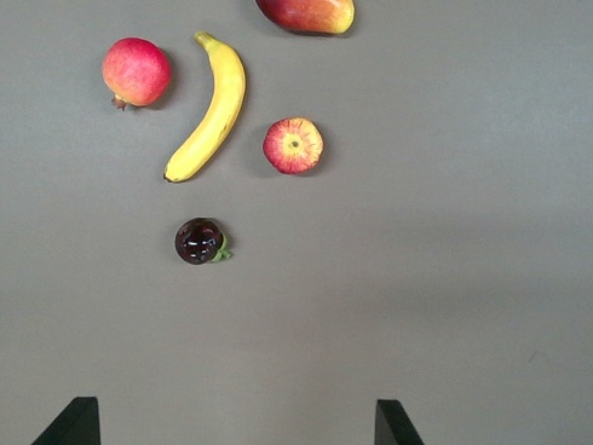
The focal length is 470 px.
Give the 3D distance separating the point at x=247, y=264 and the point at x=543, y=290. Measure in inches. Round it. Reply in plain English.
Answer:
Straight-line distance, the point at x=247, y=264 to the point at x=543, y=290: 16 inches.
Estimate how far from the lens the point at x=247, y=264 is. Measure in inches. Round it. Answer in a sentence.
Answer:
From where the picture was taken, the point at x=247, y=264 is about 25 inches away.
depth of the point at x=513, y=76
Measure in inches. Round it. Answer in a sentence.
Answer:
The range from the camera to the point at x=513, y=76 is 24 inches.
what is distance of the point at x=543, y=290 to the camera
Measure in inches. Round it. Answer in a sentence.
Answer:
Looking through the camera, the point at x=543, y=290 is about 25 inches away.
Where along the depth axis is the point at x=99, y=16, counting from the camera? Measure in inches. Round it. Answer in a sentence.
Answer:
Looking through the camera, the point at x=99, y=16 is about 24 inches away.
